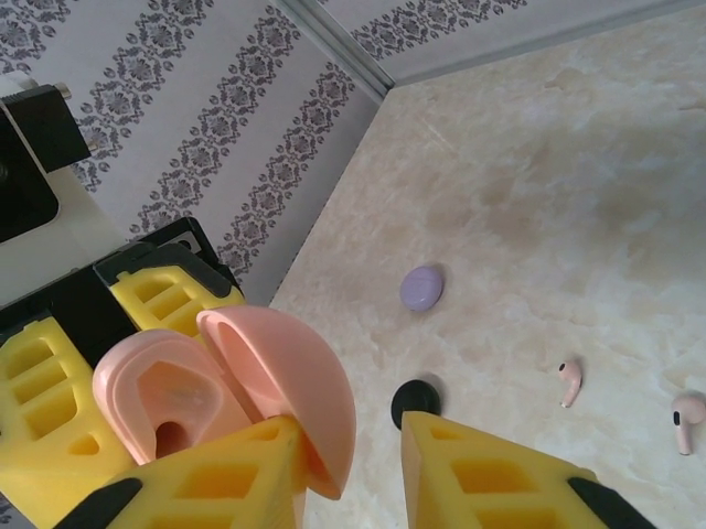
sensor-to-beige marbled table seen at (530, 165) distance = 44 cm.
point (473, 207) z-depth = 48 cm.
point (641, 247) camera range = 32 cm.
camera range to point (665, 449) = 26 cm.
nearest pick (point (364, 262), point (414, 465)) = Point (414, 465).
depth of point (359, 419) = 45 cm.
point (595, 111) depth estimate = 41 cm.
